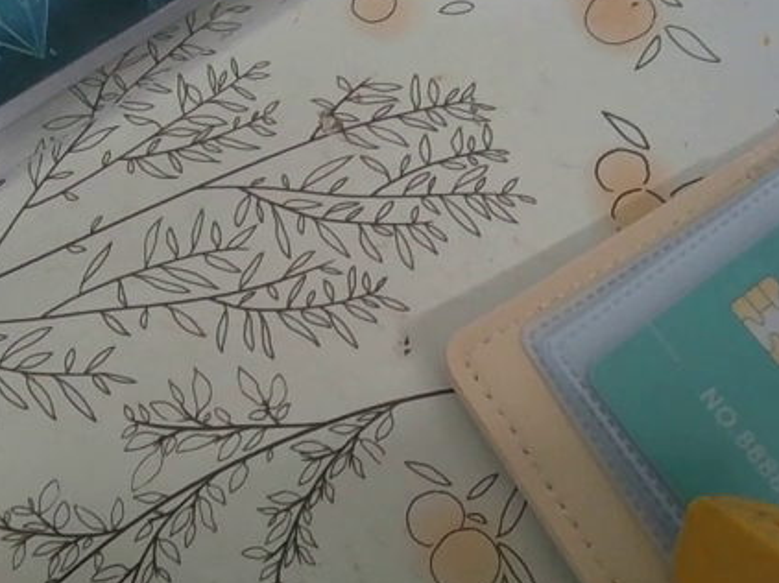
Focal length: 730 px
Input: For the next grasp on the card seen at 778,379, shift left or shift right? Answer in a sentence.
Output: Relative to my fingers, the card seen at 778,379 is on my right.
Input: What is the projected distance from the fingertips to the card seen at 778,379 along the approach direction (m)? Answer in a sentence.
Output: The forward distance from the fingertips along the gripper's axis to the card seen at 778,379 is 0.017 m.
